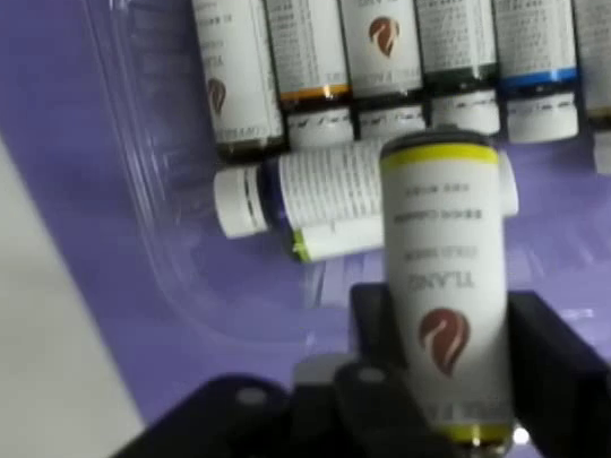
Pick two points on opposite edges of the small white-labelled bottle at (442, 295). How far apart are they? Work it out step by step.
Physical span ≈ 2.3 cm
Edge pixels: (390, 298), (506, 293)
Span in the image = √((506 - 390)² + (298 - 293)²) = 116 px
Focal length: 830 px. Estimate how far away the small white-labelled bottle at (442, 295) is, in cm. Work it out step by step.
Distance from the camera = focal length × physical span / span in the image = 830 × 2.3 / 116 = 16.5 cm
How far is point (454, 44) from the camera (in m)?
0.262
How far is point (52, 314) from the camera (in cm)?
32.2
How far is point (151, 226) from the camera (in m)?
0.309
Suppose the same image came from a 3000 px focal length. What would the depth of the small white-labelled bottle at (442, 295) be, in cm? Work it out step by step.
Distance from the camera = focal length × physical span / span in the image = 3000 × 2.3 / 116 = 59.5 cm
